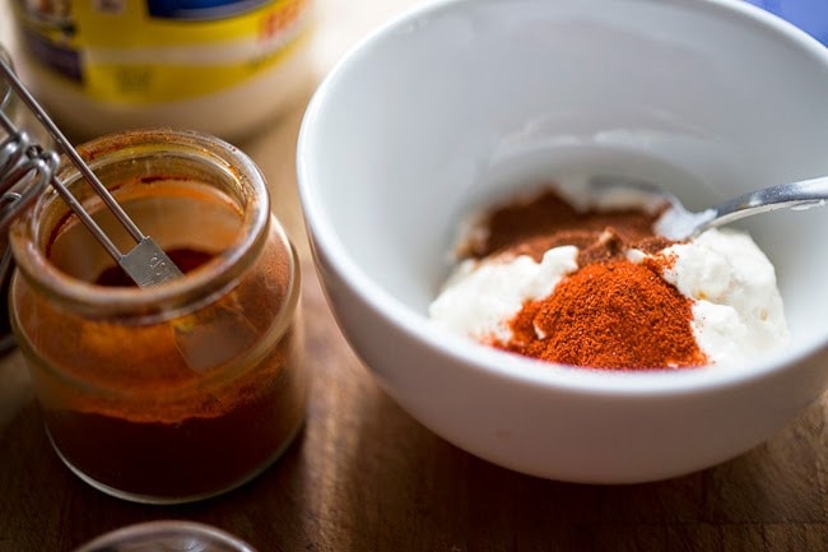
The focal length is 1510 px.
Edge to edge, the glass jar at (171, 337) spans 6 centimetres.
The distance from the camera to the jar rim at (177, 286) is 31 centimetres.
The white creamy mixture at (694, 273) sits 34 centimetres from the camera.
